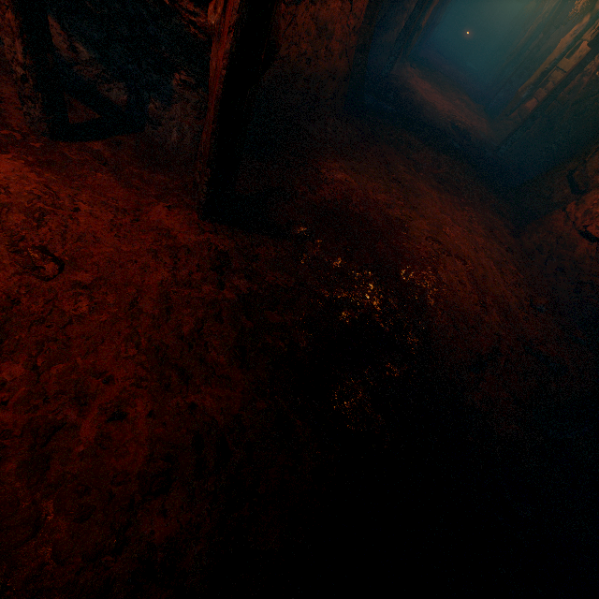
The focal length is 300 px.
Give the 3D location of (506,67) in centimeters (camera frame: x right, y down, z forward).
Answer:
(976, -1091, 1410)

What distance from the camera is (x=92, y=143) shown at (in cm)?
294

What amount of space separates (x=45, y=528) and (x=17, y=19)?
3.13 metres

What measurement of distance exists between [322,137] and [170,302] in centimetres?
404

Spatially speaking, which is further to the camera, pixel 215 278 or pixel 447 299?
pixel 447 299

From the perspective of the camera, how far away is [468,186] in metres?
6.29

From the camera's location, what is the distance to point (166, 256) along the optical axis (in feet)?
8.05

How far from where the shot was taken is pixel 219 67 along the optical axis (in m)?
1.83

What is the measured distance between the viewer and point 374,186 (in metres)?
4.64

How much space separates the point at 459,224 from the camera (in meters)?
5.08

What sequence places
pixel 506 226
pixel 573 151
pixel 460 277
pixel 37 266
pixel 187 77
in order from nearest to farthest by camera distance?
pixel 37 266, pixel 187 77, pixel 460 277, pixel 506 226, pixel 573 151

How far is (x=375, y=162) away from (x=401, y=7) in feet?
24.9

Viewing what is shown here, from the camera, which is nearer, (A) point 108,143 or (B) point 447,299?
(A) point 108,143

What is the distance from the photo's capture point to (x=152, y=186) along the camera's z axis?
9.49 feet

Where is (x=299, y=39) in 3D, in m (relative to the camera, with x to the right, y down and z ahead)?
(-0.01, -3.37, 3.88)

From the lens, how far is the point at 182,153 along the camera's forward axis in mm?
3301

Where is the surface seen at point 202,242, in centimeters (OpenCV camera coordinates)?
(-85, -50, 263)

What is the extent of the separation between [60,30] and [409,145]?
225 inches

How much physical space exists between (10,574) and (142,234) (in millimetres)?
2107

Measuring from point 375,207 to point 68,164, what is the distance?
347cm

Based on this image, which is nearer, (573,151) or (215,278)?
(215,278)

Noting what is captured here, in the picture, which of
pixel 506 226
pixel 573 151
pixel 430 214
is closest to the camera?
pixel 430 214

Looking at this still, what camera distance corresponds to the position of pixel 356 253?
11.3ft
